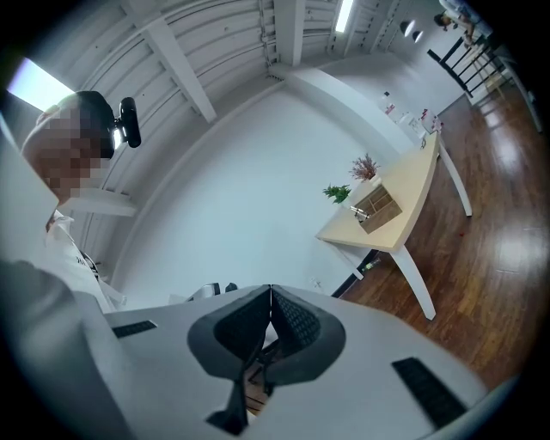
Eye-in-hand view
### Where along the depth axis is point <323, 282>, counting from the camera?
about 1324 mm

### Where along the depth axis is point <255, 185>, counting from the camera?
about 1413 mm

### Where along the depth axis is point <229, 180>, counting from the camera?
about 1423 mm

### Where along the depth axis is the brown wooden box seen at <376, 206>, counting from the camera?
about 507 mm

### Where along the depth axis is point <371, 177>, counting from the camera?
about 837 mm

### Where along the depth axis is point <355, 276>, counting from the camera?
about 1290 mm

